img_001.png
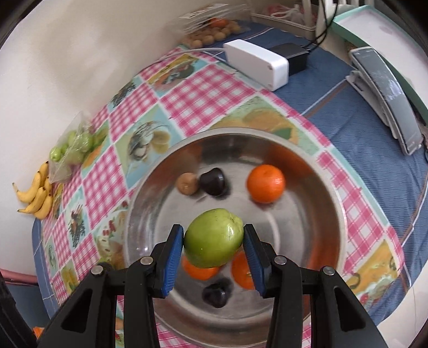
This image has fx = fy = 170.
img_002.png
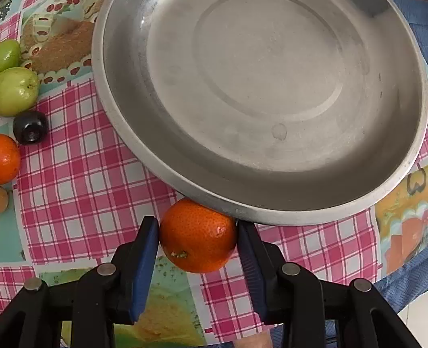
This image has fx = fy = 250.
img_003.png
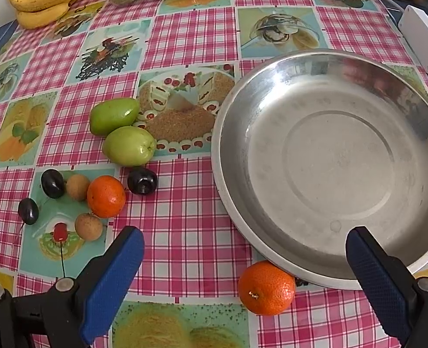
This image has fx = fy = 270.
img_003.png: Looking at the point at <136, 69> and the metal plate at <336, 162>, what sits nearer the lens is the metal plate at <336, 162>.
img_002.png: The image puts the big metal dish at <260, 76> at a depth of 15.4cm.
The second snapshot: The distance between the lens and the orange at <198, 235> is 11.1cm.
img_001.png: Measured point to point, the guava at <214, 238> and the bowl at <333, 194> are 10.7cm apart.
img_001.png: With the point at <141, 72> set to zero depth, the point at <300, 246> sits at -22.0cm.
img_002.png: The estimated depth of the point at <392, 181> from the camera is 11.7cm.
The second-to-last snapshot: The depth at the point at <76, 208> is 14.5cm.
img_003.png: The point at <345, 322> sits 16.8cm from the camera.
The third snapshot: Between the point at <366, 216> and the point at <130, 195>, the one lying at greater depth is the point at <130, 195>.
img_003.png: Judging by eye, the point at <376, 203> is 20.7cm from the camera.
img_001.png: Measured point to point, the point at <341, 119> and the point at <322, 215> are 13.4cm apart.
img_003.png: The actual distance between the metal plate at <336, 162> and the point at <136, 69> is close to 25.7cm.
